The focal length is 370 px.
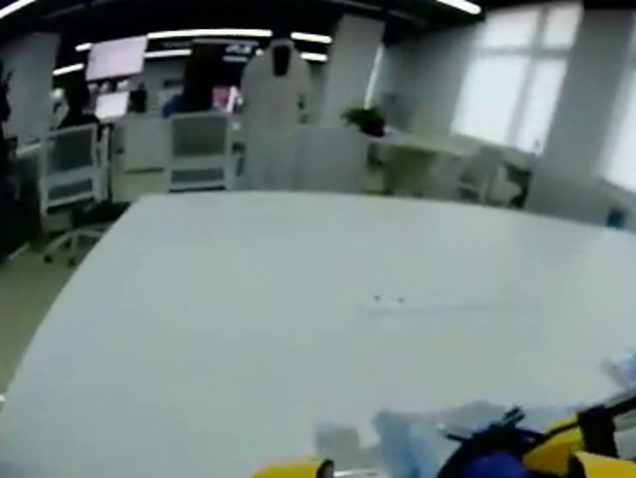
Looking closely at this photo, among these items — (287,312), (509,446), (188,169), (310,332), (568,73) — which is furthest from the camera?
(568,73)

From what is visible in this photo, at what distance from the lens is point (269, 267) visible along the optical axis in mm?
549

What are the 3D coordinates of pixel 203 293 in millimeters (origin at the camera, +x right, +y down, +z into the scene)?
(-155, 63, 469)

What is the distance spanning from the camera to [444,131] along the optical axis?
14.452 ft

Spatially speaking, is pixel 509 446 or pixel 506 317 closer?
pixel 509 446

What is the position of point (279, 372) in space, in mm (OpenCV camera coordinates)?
(-42, 124, 336)

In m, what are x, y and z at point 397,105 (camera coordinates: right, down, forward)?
(1.177, -2.246, 5.747)

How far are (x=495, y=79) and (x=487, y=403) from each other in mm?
4154

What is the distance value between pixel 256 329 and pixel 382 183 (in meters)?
4.099

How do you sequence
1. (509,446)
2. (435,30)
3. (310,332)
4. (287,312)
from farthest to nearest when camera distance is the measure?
(435,30) → (287,312) → (310,332) → (509,446)

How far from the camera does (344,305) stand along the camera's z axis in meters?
0.461

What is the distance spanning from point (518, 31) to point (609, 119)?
1693mm

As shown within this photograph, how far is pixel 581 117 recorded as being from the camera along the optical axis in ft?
7.825

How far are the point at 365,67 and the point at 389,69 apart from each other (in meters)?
0.884

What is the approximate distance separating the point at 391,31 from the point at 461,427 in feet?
20.668

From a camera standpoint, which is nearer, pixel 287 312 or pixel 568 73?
pixel 287 312

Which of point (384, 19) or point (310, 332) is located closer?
point (310, 332)

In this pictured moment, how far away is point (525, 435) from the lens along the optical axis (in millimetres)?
190

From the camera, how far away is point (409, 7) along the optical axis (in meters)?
4.405

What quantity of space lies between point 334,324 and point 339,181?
3.340ft

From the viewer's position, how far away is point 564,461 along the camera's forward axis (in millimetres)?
152

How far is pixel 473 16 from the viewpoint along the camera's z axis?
3.881 m

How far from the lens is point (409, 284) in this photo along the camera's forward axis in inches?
20.76
